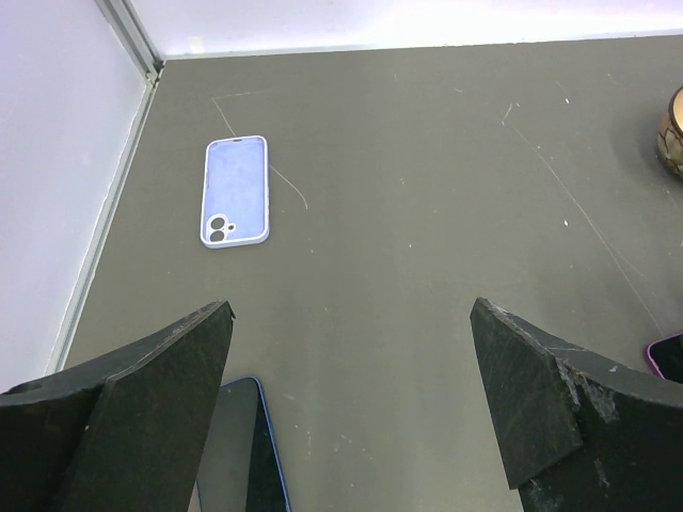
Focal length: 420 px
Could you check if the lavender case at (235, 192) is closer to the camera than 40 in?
yes
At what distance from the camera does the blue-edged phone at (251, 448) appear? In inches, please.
14.0 in
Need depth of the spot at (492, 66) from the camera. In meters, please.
0.566 m
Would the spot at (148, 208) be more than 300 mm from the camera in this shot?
yes
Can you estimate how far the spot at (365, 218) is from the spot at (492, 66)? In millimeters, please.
298 mm
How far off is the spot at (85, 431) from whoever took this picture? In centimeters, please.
7.0 cm
